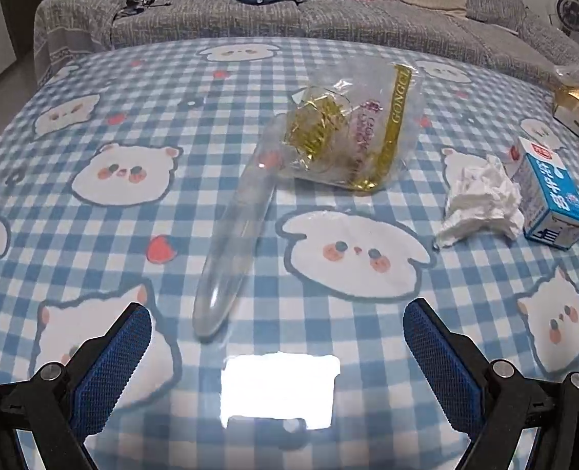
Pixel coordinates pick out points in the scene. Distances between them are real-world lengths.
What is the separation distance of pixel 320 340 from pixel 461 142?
270mm

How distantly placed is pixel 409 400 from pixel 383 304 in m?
0.063

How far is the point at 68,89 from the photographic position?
34.6 cm

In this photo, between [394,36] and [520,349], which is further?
[394,36]

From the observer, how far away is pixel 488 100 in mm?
390

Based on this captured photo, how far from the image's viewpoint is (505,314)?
0.608 feet

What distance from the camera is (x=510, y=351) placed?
168 mm

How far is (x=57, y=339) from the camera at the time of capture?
155mm

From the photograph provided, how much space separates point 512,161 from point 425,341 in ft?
0.919

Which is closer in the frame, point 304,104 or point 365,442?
point 365,442

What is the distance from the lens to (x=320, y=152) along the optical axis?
218 mm

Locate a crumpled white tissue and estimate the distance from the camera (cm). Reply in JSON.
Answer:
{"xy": [481, 202], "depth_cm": 20.0}

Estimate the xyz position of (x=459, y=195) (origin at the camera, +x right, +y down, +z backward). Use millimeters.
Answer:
(128, -29, -212)

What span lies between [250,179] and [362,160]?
3.47 inches

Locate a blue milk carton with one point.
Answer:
[547, 197]

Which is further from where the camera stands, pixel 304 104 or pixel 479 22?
pixel 479 22

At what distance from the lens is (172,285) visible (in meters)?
0.187

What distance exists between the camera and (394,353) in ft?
0.557

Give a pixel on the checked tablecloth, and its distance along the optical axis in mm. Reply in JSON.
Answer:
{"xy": [83, 243], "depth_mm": 199}

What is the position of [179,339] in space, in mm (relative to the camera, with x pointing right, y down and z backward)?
(-62, 61, -167)
